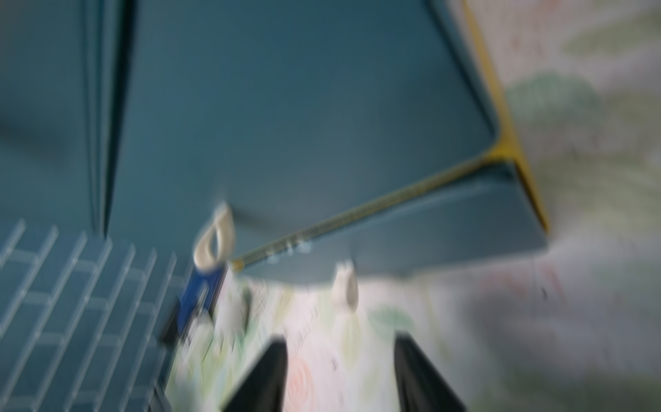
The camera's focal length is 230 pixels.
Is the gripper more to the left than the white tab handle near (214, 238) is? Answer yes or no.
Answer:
no
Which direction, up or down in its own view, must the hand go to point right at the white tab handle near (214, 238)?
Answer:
up
